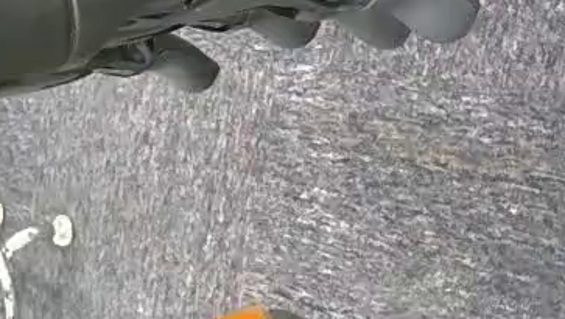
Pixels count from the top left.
Depth to pixel [458, 131], please. about 25.5 inches
distance from camera to pixel [87, 164]? about 39.0 inches
What depth would a depth sensor at the camera report for pixel [459, 128]? about 25.4 inches
How far away does pixel [483, 276] sit from the point where this was shot? about 24.4 inches
Does pixel [139, 268] lie farther from the camera than pixel [307, 125]? yes
What distance is pixel [256, 80] from the camera at? about 31.8 inches
